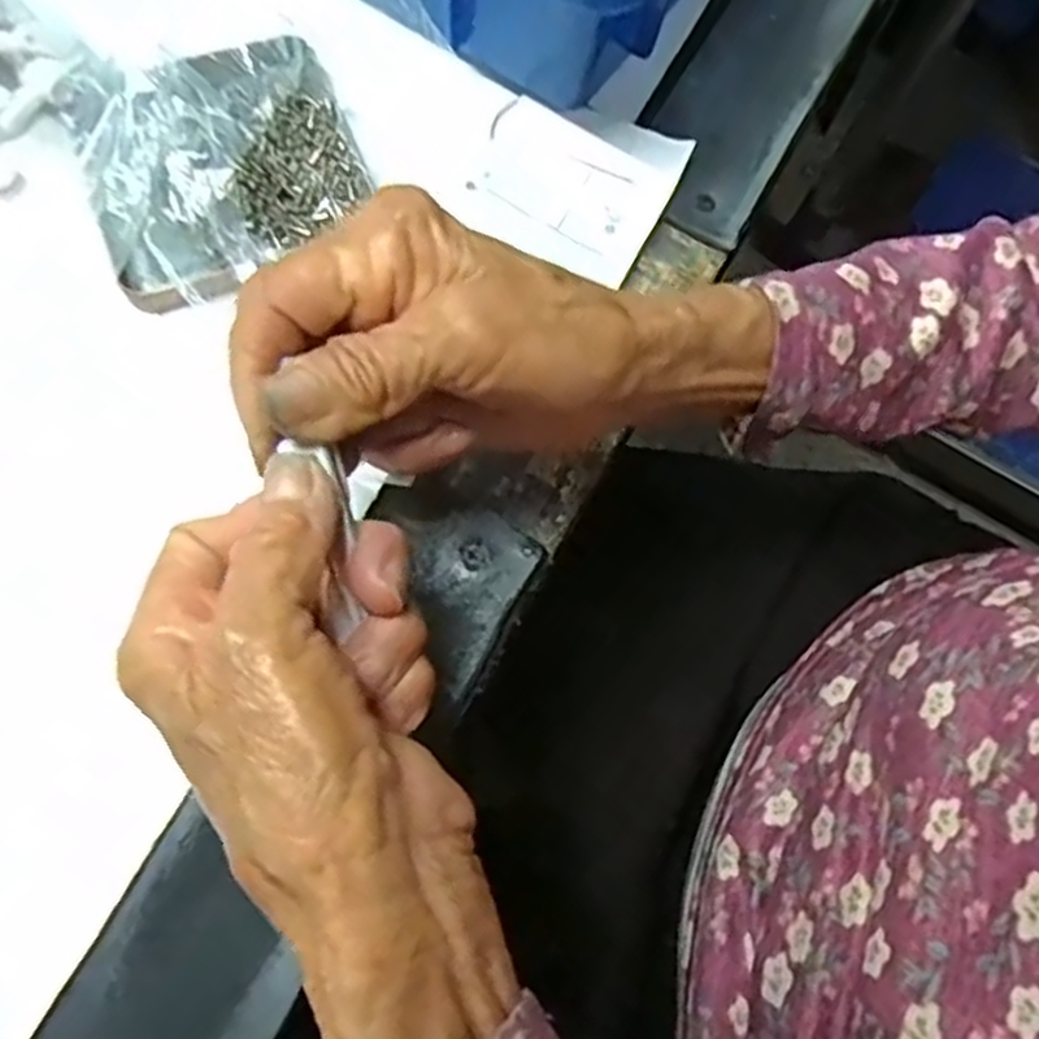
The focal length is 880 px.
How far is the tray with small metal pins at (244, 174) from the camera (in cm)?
31.9
